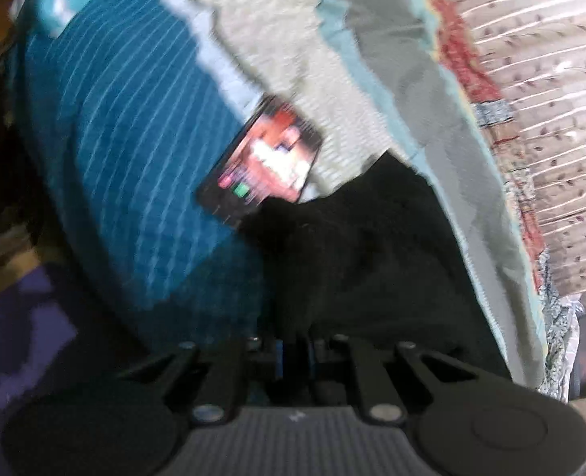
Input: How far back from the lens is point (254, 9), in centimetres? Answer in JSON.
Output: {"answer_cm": 32.6}
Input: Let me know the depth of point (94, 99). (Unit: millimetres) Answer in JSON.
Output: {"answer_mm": 159}
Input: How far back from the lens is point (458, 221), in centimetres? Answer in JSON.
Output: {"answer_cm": 56.0}
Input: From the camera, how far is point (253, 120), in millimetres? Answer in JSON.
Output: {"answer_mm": 245}
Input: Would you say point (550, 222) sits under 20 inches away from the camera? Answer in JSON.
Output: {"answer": false}
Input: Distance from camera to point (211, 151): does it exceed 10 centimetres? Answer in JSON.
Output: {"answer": true}
